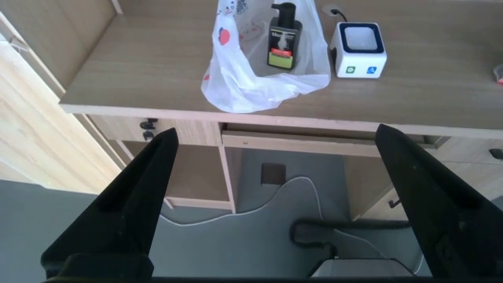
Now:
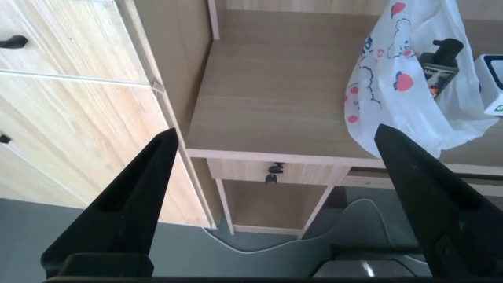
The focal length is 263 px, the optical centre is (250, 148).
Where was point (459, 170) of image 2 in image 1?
[305, 124]
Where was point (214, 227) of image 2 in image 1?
hidden
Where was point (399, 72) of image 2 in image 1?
[221, 28]
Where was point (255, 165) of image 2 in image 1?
[135, 122]
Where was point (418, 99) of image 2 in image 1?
[233, 51]
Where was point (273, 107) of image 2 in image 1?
[150, 70]
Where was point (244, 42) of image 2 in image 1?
[146, 16]
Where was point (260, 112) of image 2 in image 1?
[136, 75]
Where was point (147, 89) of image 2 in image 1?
[6, 45]
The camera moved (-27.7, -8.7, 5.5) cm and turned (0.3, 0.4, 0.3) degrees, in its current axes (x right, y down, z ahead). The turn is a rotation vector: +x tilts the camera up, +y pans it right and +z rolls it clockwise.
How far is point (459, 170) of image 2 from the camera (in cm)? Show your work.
In image 1: (305, 124)
Lens distortion: small
Corrected for the turn = (305, 124) rotated by (-0.3, -0.4, -0.3) degrees = (303, 125)
Parallax in x = 303 − 459 = -156 px
Pixels from centre = 303 − 250 = 53 px
Depth = (focal length × move right − pixels from centre × move ahead) / parallax = (263 × (-27.7) − 53 × 5.5) / (-156) = (-7285.1 − 291.5) / (-156) = -7576.6 / (-156) = 48.6 cm
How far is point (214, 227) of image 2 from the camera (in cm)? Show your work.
In image 1: hidden, so can't triangulate
Estimated depth ≈ 106.0 cm
